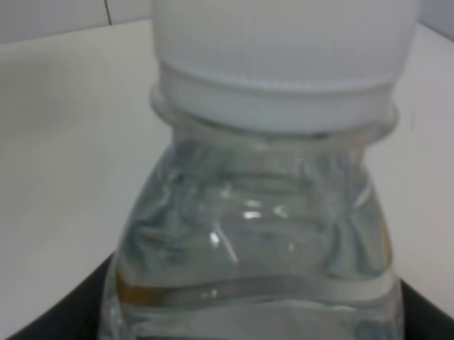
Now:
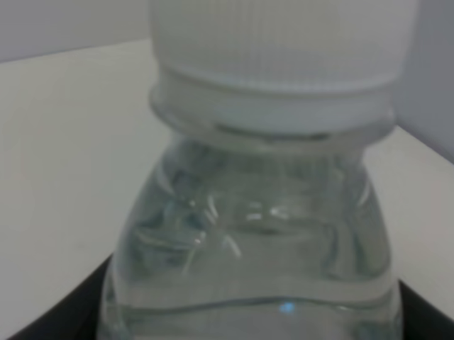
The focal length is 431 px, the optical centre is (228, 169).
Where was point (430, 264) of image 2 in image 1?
out of view
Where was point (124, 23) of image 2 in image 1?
out of view
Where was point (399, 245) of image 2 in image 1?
out of view
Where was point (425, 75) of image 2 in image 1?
out of view
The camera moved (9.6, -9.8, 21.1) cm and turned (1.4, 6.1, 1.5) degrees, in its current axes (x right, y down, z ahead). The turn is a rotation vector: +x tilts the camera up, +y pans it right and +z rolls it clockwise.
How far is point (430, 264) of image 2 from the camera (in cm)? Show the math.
Match in image 1: out of view, so can't triangulate
Depth ≈ 24.8 cm
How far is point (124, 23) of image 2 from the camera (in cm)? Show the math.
Match in image 1: out of view, so can't triangulate
Depth ≈ 44.8 cm
